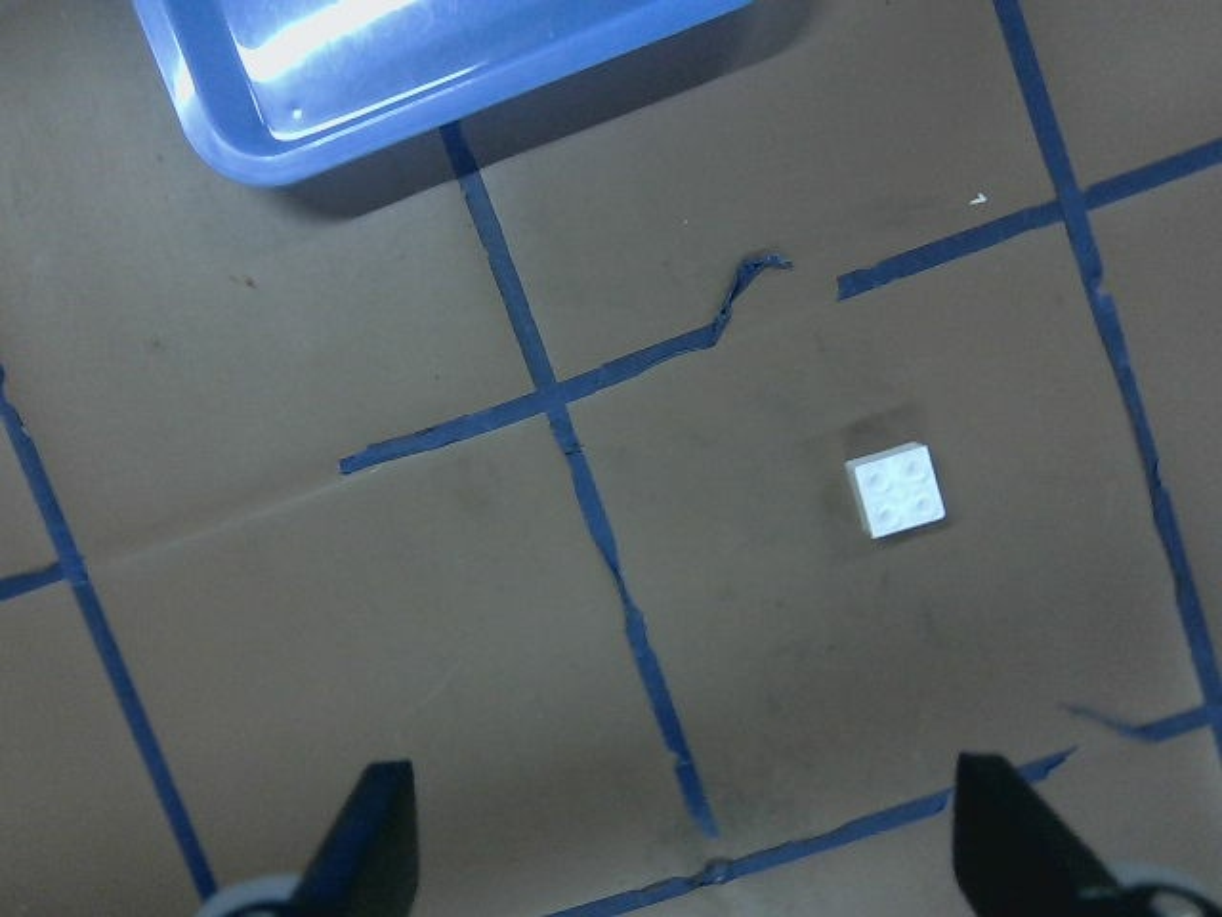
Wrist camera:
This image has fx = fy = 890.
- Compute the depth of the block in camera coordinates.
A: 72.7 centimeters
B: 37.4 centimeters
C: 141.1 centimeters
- B
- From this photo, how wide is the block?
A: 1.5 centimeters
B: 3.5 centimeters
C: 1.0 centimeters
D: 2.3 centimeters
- B
